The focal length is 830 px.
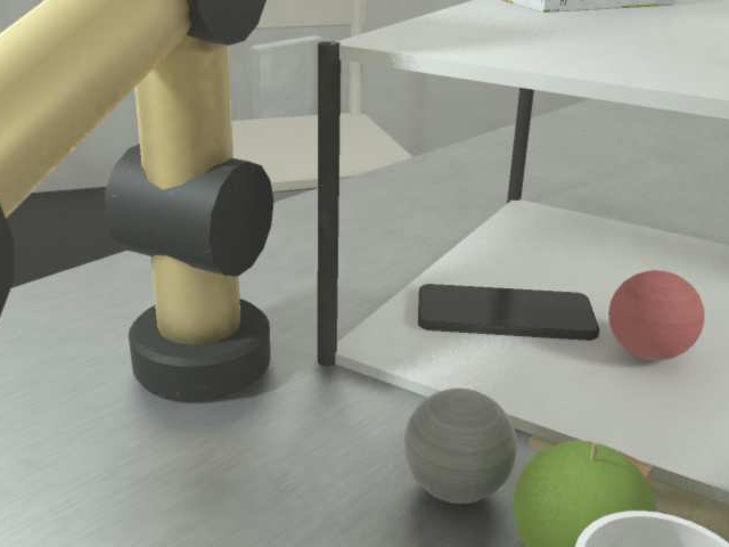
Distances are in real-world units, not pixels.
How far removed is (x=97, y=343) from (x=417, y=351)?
250mm

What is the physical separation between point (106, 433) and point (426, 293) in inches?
11.19

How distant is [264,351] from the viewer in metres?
0.602

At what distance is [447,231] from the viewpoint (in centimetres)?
85.8

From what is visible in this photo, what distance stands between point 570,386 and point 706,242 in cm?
32.1

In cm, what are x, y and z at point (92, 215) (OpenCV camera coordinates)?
(-85.4, -18.1, 258.6)

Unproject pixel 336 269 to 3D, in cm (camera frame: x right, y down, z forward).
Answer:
(-2.0, -0.3, 59.3)

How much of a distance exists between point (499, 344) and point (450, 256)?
6.19 inches

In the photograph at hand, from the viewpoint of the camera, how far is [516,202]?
91.1cm

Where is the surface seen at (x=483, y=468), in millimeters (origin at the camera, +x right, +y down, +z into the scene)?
(66, 108, 463)

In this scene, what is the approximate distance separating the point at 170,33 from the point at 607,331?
409mm

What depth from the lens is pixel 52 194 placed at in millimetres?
2741

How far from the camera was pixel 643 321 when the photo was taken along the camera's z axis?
1.953 feet

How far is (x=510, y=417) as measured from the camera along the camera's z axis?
56.3 cm

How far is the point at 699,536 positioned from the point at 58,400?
42.7 centimetres

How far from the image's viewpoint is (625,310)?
60.4cm

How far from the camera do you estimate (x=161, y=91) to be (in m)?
0.503

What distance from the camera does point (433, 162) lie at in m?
1.052
